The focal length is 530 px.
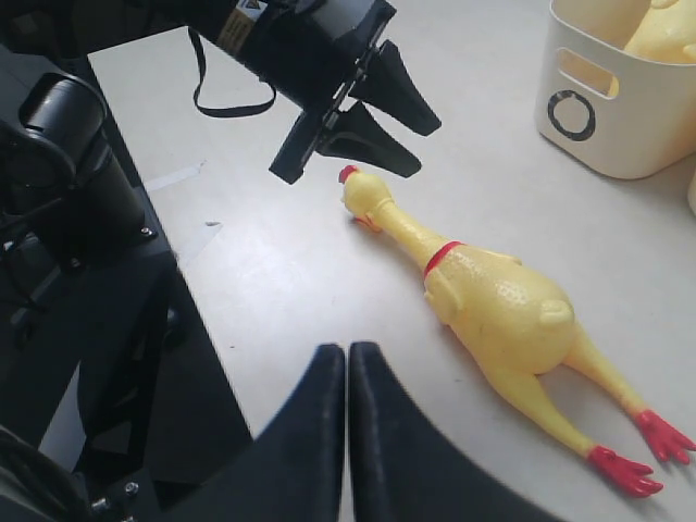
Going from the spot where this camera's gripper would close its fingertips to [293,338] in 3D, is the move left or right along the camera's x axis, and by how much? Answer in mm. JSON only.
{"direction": "left", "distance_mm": 46}

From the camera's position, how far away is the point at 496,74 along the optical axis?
0.733m

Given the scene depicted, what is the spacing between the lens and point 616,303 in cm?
47.3

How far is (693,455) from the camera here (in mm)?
384

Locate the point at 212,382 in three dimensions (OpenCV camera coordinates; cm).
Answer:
(-12.7, 13.6, 51.0)

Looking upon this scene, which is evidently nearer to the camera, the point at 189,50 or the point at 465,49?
the point at 465,49

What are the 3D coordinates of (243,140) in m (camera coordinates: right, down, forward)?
(-0.130, -0.124, 0.676)

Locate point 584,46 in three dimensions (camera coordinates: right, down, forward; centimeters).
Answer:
(22.5, -18.2, 51.0)

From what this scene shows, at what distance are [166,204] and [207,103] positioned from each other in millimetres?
200

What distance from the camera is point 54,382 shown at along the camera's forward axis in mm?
455

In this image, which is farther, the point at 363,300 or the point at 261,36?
the point at 363,300

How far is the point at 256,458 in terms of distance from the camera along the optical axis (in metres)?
0.073

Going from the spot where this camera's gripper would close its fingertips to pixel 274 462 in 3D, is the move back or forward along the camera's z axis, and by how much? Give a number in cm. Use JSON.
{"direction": "back", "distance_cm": 4.8}

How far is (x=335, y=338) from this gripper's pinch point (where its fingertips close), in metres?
0.355

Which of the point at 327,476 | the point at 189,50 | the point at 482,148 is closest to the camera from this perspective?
the point at 327,476

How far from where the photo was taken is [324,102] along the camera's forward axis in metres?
0.315

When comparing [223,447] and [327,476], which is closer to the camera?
[327,476]

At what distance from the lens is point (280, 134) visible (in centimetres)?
67.9

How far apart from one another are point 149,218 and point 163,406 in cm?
19.3

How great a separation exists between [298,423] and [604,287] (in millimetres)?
469

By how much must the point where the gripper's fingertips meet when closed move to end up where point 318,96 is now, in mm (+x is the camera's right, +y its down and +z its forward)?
(-16, -116, 194)

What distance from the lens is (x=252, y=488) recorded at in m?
0.065

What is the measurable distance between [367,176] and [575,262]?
21.4 cm

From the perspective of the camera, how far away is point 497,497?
2.47 inches

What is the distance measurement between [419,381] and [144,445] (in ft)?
1.024

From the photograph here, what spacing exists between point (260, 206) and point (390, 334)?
0.218 metres

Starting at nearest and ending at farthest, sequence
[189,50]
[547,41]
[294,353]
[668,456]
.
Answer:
[668,456]
[294,353]
[547,41]
[189,50]
